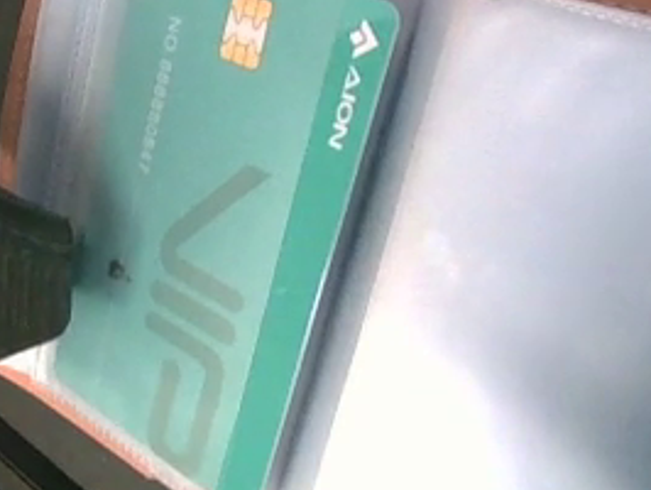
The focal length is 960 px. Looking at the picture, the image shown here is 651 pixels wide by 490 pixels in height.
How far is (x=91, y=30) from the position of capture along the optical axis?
0.546 feet

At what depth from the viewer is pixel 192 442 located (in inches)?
6.34

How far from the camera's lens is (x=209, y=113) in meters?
0.154

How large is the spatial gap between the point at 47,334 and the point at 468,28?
0.086 m

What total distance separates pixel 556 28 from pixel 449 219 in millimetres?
28

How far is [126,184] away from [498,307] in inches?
2.79

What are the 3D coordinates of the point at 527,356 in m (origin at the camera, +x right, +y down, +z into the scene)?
(0.026, 0.014, 0.126)

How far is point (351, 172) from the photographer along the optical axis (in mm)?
141

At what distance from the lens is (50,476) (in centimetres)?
20.0

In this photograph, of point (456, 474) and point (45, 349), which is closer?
point (456, 474)

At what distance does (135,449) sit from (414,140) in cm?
7.8

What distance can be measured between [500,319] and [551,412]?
1.3 centimetres

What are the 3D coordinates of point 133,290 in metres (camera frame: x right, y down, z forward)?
(-0.034, 0.008, 0.167)

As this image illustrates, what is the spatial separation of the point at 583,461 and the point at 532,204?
3.3cm

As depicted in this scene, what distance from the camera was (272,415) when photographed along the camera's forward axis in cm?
15.1

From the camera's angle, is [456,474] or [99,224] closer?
[456,474]

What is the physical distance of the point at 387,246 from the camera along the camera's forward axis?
0.452 ft

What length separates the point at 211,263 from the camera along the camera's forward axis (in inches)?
6.15

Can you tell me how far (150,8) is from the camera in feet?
0.520

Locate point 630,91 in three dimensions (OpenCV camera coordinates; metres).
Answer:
(0.036, -0.018, 0.118)
